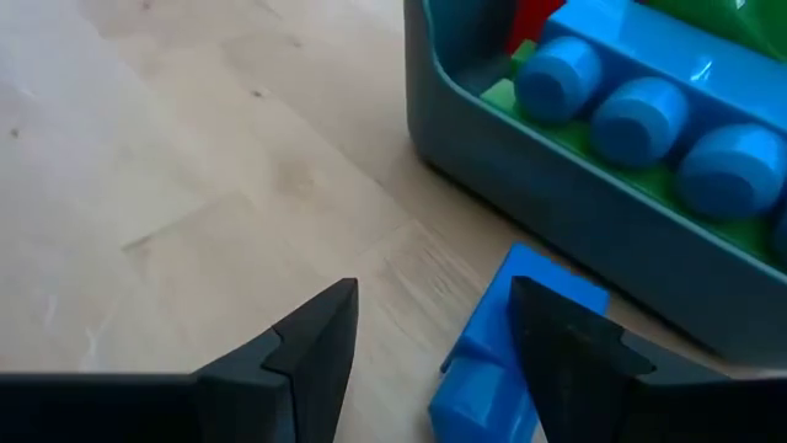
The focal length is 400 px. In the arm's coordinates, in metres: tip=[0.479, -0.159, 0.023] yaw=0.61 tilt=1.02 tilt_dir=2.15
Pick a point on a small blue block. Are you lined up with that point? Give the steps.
Small blue block: at (504, 345)
Where the gripper would land if lowered vertically: (423, 337)
Gap right in the image ≈ 0.017 m
Gap up in the image ≈ -0.013 m
Image right, in the arm's axes = (cos(yaw), sin(yaw)) = (cos(0.61), sin(0.61)) = (0.820, 0.573)
Image up, in the arm's axes = (-sin(yaw), cos(yaw)) = (-0.573, 0.820)
Move = gap right × image right + gap up × image up = 0.017 × (0.820, 0.573) + (-0.013) × (-0.573, 0.820) = (0.021, -0.001) m
Target = tip + move = (0.479, -0.159) + (0.021, -0.001) = (0.500, -0.160) m
Distance to move = √(0.021² + (-0.001)²) = 0.021 m
Lined up (within 0.02 m)? 0.021 ≥ 0.02, so no
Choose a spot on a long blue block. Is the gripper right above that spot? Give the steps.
Long blue block: at (640, 117)
Where the gripper would land if lowered vertically: (423, 337)
Gap right in the image ≈ 0.066 m
Gap up in the image ≈ 0.053 m
Image right, in the arm's axes = (cos(yaw), sin(yaw)) = (cos(0.61), sin(0.61)) = (0.820, 0.573)
Image up, in the arm's axes = (-sin(yaw), cos(yaw)) = (-0.573, 0.820)
Move = gap right × image right + gap up × image up = 0.066 × (0.820, 0.573) + 0.053 × (-0.573, 0.820) = (0.024, 0.081) m
Target = tip + move = (0.479, -0.159) + (0.024, 0.081) = (0.503, -0.078) m
Distance to move = √(0.024² + 0.081²) = 0.084 m
Lined up (within 0.02 m)? 0.084 ≥ 0.02, so no
